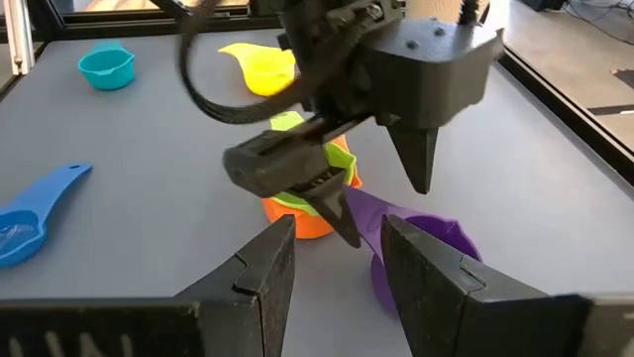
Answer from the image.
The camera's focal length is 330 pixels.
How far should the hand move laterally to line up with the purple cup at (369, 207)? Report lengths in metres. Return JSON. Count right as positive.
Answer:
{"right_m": 0.025}
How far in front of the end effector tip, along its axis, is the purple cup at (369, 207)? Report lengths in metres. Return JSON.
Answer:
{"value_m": 0.110}
